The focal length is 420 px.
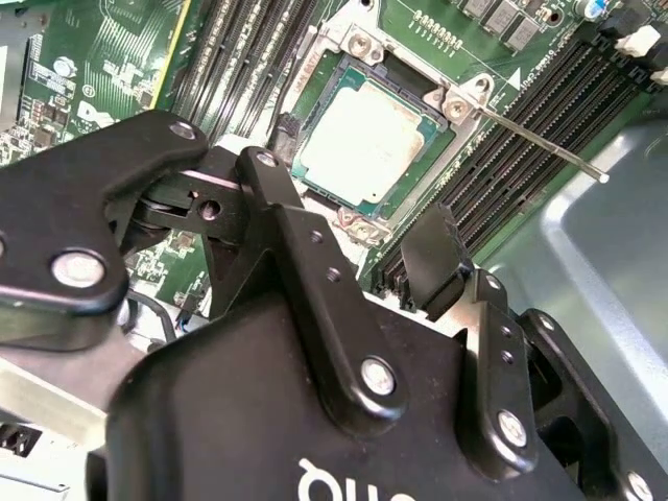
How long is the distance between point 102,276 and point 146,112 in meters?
0.057

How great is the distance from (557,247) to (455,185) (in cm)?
5.4

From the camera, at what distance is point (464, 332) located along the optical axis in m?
0.104

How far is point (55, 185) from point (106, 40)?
0.417 ft

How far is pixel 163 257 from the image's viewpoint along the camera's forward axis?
229 millimetres

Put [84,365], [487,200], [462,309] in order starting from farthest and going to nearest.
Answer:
1. [487,200]
2. [462,309]
3. [84,365]

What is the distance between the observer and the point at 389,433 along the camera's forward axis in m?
0.067

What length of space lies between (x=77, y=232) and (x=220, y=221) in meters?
0.045

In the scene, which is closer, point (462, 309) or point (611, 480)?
point (611, 480)

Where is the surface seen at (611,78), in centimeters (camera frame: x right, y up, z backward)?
(11.1, 6.8, -16.2)

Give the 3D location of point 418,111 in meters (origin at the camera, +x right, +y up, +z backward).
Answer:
(0.036, 0.058, -0.173)

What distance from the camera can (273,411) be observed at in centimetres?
6.0

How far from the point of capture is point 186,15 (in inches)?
5.16

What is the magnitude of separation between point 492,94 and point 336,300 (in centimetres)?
13.7

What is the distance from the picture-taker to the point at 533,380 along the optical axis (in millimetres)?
113

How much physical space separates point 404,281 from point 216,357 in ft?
0.570

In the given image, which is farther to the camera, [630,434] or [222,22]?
[222,22]

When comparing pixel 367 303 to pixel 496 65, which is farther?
pixel 496 65

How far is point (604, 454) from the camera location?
8.8cm

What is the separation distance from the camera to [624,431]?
0.095 metres

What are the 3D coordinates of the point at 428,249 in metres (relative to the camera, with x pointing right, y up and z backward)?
(0.034, 0.000, -0.144)

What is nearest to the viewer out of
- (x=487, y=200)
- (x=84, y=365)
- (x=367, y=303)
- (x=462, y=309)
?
(x=84, y=365)

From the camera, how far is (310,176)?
18.9 cm
